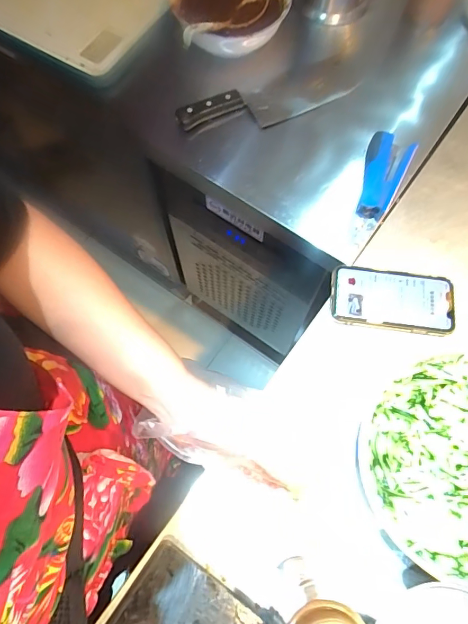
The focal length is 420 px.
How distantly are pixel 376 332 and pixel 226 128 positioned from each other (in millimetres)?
371

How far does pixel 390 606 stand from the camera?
0.42 m

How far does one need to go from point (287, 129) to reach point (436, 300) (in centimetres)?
32.2

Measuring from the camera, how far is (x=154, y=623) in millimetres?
407

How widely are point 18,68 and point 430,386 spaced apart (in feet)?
2.52

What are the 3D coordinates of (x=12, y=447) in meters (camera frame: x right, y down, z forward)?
(-0.102, 0.062, 0.196)

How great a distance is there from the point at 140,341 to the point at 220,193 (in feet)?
1.10

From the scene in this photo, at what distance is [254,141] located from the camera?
0.62 metres

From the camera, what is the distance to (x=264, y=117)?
63.5cm

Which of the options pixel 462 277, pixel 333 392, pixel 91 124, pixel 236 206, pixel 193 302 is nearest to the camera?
pixel 333 392

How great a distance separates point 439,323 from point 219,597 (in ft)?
1.29

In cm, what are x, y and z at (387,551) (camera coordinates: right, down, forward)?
(16.2, 25.2, 44.7)

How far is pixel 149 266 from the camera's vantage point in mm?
1214

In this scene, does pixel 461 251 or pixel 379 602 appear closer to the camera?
pixel 379 602

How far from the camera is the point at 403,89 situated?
66.0cm

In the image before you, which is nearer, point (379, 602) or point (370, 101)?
point (379, 602)

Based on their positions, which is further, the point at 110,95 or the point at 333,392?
the point at 110,95

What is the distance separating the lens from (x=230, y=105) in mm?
622

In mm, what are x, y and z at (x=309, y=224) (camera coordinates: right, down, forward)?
(101, -116, 568)

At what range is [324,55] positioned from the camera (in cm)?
68.0

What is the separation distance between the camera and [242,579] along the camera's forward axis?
0.45m

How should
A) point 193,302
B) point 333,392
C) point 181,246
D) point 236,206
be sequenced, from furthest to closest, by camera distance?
point 193,302 > point 181,246 > point 236,206 > point 333,392

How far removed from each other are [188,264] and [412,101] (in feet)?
1.89
